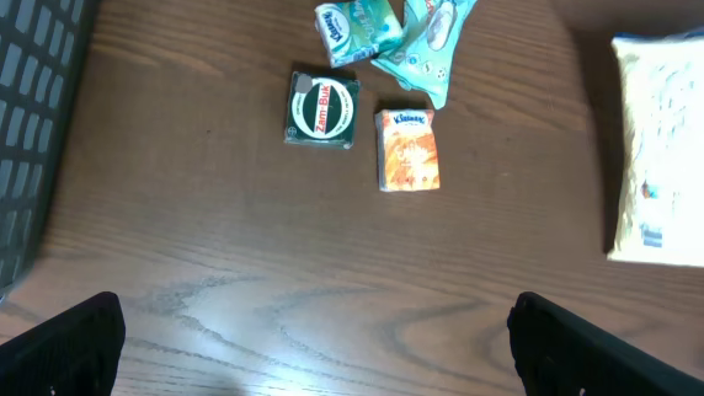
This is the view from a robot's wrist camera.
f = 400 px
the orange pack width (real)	2.0 inches
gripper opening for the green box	2.4 inches
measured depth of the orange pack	14.0 inches
